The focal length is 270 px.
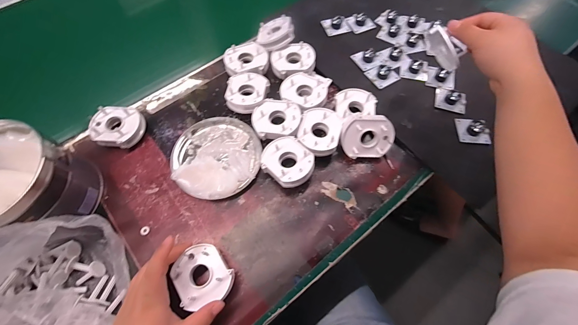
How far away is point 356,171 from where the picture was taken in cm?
39.1

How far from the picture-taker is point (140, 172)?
1.288ft

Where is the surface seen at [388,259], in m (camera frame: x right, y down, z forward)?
(0.404, 0.394, 1.087)

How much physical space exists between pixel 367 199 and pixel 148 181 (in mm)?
314

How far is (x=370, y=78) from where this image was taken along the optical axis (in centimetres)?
45.2

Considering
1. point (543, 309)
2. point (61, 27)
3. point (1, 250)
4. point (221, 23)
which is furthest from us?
point (221, 23)

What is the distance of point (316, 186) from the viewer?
1.249ft

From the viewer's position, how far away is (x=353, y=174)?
0.389 meters

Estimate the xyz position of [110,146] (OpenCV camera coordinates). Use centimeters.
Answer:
(-26.8, -2.5, 40.0)

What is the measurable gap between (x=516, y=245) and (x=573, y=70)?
401 millimetres

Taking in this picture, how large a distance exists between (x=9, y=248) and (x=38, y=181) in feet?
0.227

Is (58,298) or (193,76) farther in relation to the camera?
(193,76)

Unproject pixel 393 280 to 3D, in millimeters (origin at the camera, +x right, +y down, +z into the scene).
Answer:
(416, 467, 1059)

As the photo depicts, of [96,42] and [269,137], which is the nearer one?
[269,137]

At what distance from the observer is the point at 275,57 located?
1.445 feet

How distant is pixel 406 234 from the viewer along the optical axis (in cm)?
107.9

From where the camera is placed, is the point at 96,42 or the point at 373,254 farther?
the point at 373,254

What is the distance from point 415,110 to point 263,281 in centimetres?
34.1

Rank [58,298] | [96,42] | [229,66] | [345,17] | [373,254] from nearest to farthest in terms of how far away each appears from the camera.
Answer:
[58,298] → [229,66] → [345,17] → [96,42] → [373,254]

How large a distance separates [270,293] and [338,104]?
0.280m

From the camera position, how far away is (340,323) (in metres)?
0.468

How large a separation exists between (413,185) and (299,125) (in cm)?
18.5

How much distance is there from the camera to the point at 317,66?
0.461m
